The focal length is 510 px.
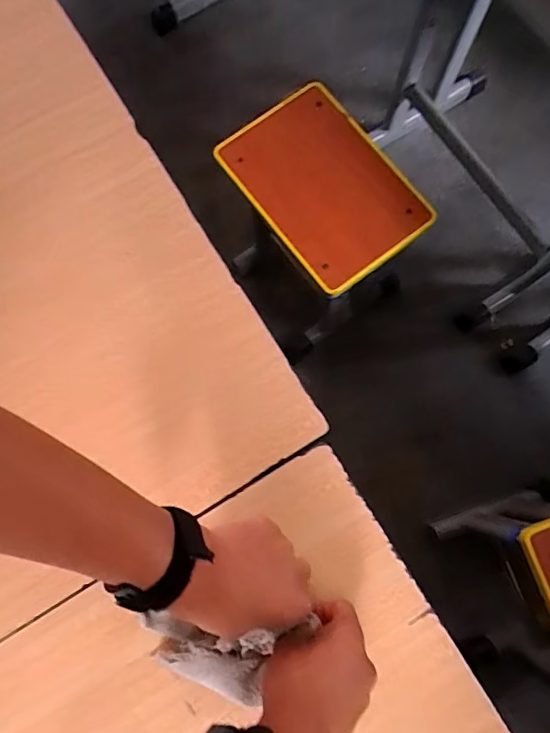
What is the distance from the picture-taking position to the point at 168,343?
50.2 centimetres

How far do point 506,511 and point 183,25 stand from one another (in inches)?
53.95

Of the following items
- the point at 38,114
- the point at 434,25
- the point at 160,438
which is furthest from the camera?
the point at 434,25

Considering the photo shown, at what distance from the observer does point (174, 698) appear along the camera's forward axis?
1.423 feet

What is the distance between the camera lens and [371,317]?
117.9 cm

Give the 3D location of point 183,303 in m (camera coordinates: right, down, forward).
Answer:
(-0.091, -0.063, 0.506)

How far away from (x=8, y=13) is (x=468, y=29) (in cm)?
94.5

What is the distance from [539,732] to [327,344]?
80.1 cm

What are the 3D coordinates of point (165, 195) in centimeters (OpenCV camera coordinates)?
(-11.5, -17.9, 53.0)

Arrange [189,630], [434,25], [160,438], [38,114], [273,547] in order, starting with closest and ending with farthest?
[273,547] → [189,630] → [160,438] → [38,114] → [434,25]

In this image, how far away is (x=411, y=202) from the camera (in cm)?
83.5

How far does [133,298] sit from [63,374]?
0.100 m

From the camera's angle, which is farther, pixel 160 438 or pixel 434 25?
pixel 434 25

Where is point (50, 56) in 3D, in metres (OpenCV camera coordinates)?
(-0.242, -0.334, 0.545)

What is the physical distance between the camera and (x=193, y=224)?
0.525 m

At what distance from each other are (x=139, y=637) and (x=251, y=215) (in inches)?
37.09

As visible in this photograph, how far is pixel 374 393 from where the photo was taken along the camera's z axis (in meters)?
1.212

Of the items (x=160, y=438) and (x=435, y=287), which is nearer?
(x=160, y=438)

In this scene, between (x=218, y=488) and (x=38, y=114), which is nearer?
(x=218, y=488)

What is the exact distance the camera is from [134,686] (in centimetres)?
43.4

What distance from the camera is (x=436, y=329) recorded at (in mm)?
1187

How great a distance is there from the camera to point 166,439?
0.480m

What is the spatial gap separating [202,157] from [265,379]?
0.911m
